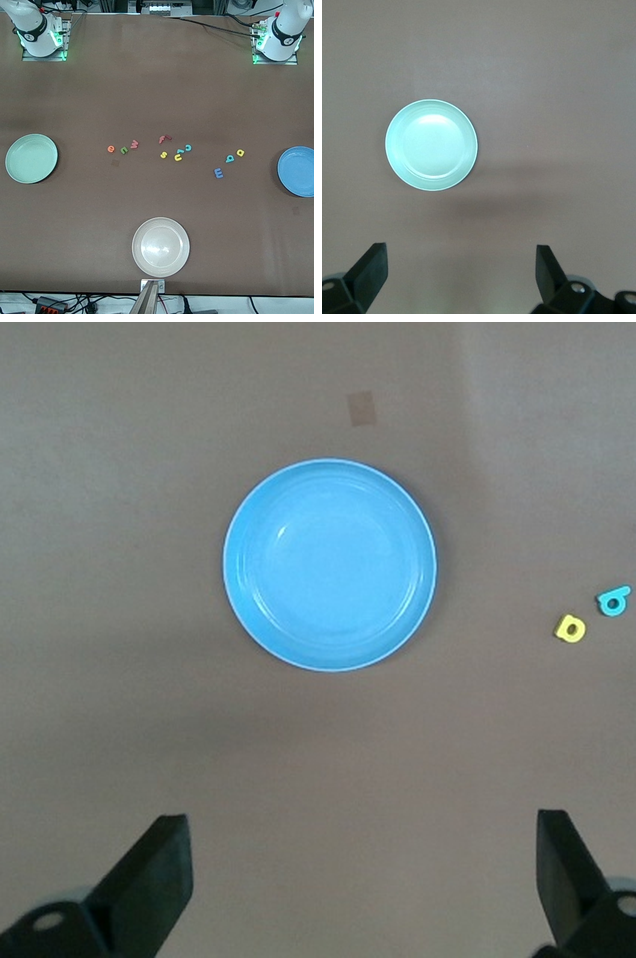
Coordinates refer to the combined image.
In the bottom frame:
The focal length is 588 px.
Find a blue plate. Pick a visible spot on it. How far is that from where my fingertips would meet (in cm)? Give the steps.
Where the fingertips would meet: pixel (366, 823), depth ≈ 16.4 cm
Blue plate: pixel (331, 567), depth ≈ 56.3 cm
Forward = object depth - fingertip depth = 56.3 - 16.4 = 39.9 cm
Right of the fingertips ≈ -5.9 cm
Down from the fingertips ≈ -9.5 cm
Total distance = sqrt(forward^2 + right^2 + down^2) = sqrt(39.9^2 + (-5.9)^2 + (-9.5)^2) = 41.4 cm
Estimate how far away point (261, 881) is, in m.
0.618
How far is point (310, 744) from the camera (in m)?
0.595
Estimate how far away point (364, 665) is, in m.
0.555
